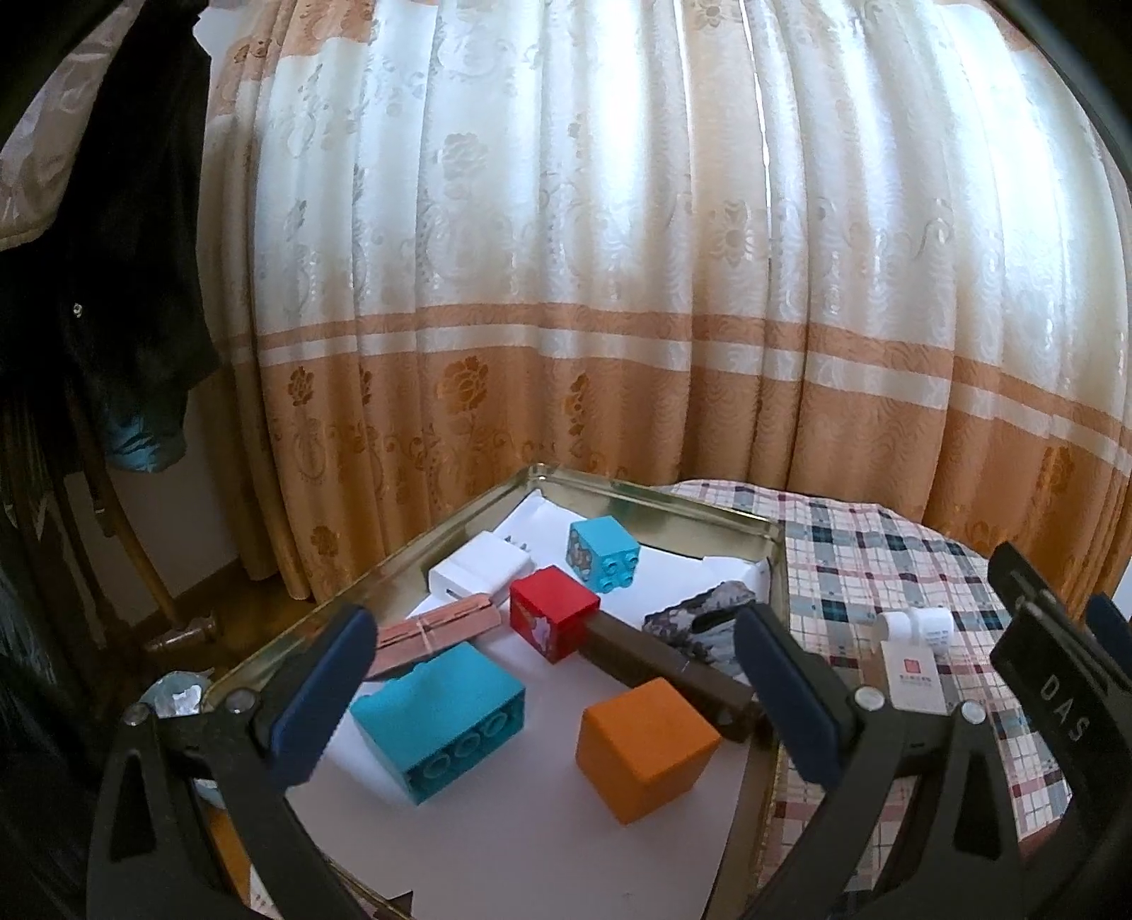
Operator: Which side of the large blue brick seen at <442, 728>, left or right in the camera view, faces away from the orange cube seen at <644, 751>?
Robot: left
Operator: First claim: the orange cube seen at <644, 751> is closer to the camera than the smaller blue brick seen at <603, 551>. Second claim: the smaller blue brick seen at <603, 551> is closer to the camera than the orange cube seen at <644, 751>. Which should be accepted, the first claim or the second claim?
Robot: the first claim
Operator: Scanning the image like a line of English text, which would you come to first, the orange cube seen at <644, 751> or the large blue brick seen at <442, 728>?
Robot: the large blue brick
